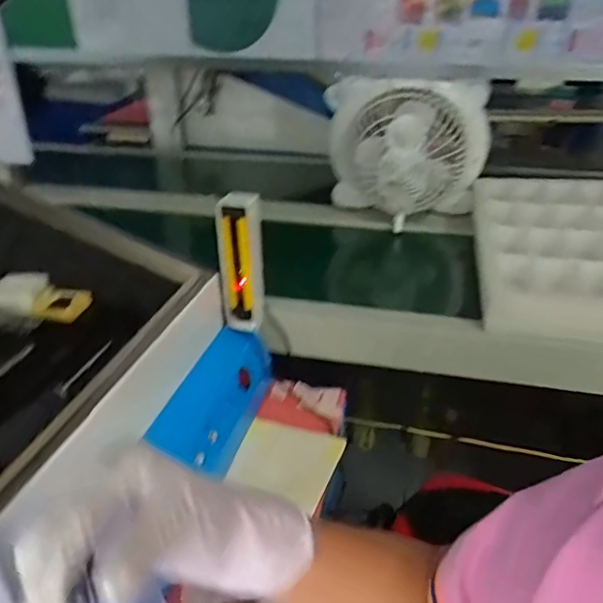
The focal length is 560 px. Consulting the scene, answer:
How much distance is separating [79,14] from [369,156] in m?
0.703

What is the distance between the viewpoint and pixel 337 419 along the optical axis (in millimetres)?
653

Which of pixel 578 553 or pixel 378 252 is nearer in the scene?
pixel 578 553

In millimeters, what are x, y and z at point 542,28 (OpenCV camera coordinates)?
(341, -386, 794)

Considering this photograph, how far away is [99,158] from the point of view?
1.505 meters

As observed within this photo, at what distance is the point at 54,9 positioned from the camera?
90.0cm

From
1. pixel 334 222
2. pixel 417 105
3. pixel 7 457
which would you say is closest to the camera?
pixel 7 457

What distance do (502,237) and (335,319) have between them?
29.6 centimetres

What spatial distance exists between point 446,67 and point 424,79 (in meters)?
0.036

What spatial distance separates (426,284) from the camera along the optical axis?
103.3 centimetres

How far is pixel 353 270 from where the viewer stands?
104.9cm

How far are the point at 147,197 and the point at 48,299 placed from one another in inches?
18.74

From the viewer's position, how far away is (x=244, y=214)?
2.015 ft

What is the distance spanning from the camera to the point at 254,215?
2.077ft

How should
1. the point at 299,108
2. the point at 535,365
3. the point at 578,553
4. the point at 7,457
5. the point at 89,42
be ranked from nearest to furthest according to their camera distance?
1. the point at 578,553
2. the point at 7,457
3. the point at 535,365
4. the point at 89,42
5. the point at 299,108

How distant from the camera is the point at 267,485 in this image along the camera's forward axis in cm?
58.1

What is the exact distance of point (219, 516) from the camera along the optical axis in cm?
28.1

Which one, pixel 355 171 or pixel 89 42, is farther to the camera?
pixel 89 42

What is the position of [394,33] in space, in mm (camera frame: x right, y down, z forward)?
(138, -399, 835)

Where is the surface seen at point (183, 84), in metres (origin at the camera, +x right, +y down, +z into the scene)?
(-0.268, -0.493, 1.273)

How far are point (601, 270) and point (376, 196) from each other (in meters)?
0.380

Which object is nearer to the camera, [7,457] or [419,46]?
[7,457]

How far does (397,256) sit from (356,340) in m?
0.340
